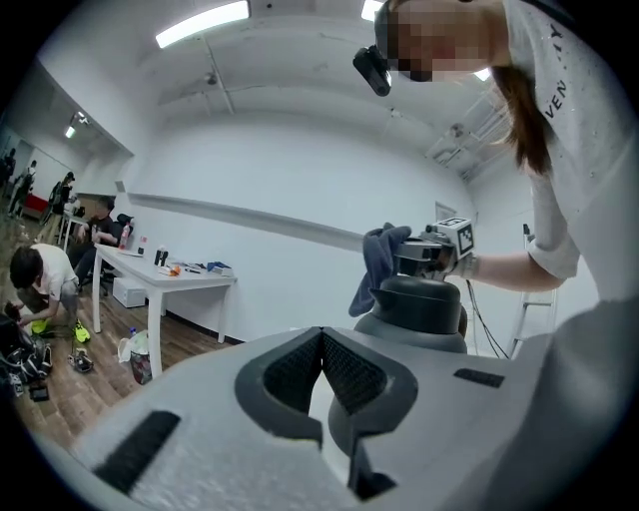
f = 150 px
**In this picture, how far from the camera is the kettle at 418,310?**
Depth: 0.4 ft.

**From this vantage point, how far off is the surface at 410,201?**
Around 5.5 ft.

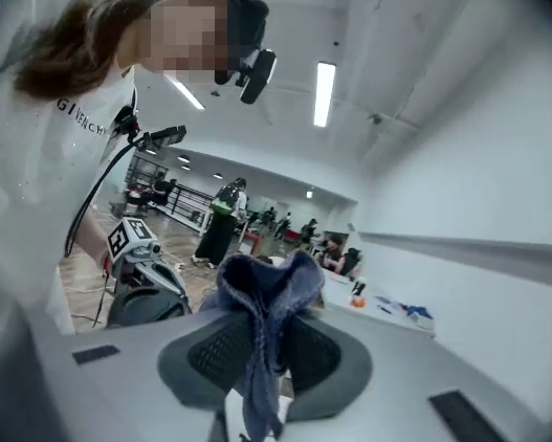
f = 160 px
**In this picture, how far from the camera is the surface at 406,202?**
Depth: 6.1 ft.

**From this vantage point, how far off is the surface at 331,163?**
Around 12.4 ft.

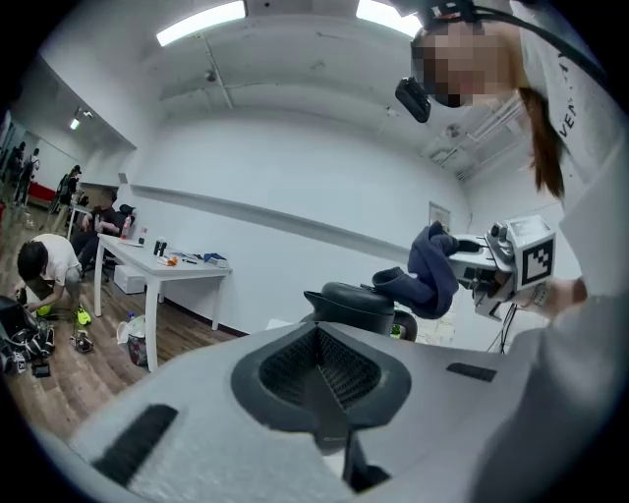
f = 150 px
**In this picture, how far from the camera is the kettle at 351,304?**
Depth: 0.5 ft.

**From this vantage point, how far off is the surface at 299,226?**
Around 5.3 ft.

